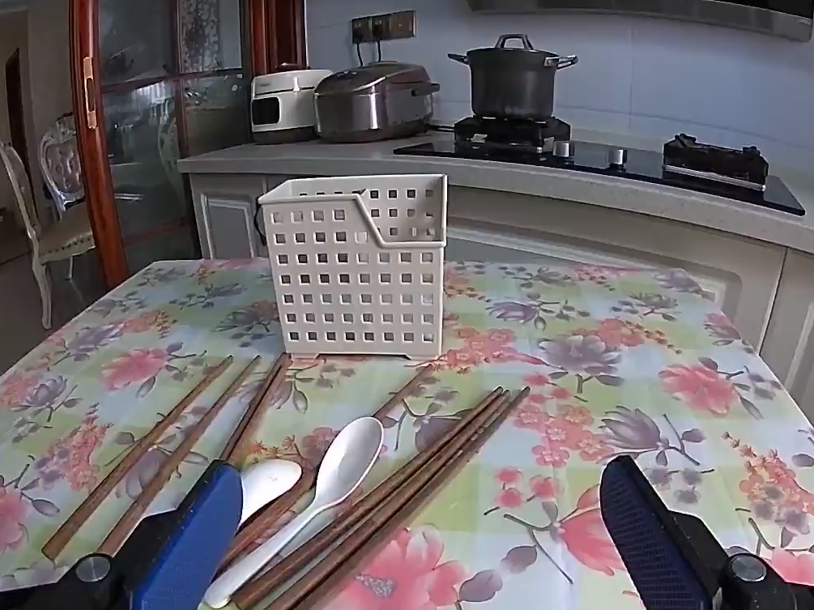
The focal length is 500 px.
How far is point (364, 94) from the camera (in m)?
1.163
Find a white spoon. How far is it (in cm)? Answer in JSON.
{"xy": [353, 452], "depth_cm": 31.0}
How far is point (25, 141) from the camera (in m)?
3.560
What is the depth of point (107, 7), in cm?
105.7
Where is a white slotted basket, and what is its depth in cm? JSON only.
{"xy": [358, 247], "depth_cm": 39.2}
